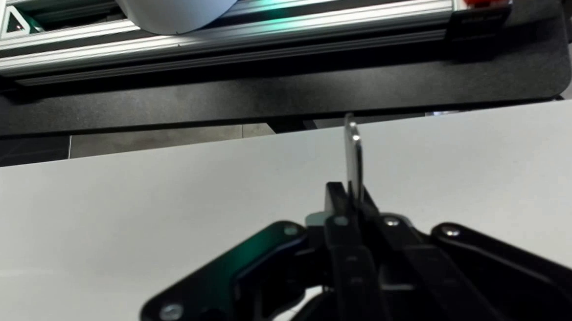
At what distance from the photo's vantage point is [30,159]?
5.019 feet

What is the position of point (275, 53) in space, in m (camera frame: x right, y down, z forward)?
(-0.009, -0.094, 0.318)

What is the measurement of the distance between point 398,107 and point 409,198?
88 mm

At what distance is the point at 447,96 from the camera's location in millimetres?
280

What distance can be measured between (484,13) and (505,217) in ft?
0.466

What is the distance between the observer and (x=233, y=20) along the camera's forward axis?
30.4 cm

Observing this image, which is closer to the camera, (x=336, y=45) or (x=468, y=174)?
(x=468, y=174)

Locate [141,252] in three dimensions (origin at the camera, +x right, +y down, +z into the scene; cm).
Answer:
(-11.1, 7.1, 27.3)

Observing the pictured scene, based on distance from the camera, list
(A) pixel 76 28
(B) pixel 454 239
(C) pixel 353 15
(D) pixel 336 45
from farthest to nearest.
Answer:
(A) pixel 76 28
(D) pixel 336 45
(C) pixel 353 15
(B) pixel 454 239

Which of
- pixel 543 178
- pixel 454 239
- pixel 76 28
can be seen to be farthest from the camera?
pixel 76 28

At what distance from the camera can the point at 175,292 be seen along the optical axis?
0.090 meters

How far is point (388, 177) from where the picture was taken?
0.239m

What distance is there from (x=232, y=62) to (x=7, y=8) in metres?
0.260

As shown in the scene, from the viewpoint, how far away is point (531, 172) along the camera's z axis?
0.219 meters

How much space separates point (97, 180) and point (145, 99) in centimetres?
9.6

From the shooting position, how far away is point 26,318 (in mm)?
287

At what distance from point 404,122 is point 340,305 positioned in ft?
0.621

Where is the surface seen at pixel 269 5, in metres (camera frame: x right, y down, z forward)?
(-0.013, -0.128, 0.299)

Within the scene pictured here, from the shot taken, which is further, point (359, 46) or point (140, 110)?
point (140, 110)

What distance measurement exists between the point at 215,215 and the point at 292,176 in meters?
0.064

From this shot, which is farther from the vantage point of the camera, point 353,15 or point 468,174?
point 353,15

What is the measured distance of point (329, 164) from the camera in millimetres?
252

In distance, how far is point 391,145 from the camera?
24.4 cm
